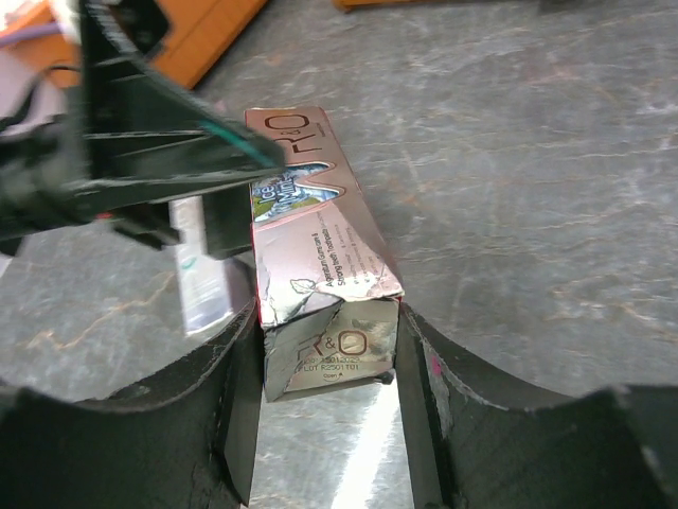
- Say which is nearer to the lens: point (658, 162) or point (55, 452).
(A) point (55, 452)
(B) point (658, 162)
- A
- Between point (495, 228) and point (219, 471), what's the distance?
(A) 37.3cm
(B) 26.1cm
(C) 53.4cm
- B
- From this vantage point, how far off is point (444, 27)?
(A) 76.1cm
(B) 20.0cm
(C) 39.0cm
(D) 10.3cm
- C
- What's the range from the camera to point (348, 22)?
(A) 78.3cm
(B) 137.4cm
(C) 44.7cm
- C
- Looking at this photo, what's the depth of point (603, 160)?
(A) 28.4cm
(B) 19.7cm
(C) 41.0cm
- A
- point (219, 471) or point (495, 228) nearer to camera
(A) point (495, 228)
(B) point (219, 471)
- B
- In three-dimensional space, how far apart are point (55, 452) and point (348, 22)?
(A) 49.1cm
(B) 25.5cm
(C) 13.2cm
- A
